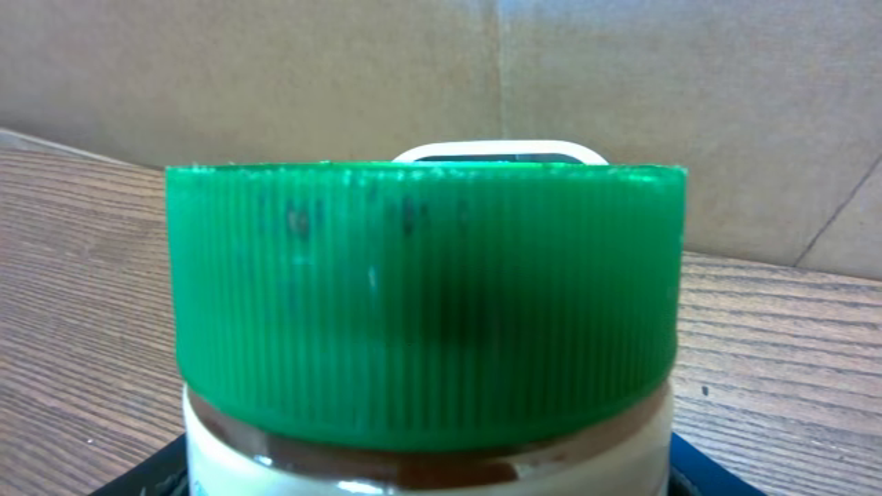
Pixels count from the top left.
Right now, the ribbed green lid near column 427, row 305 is 2.1 inches from the gripper tips.
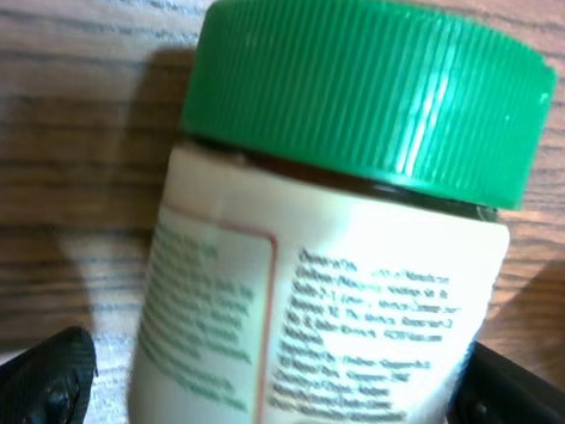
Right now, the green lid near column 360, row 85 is 2.6 inches from the gripper tips.
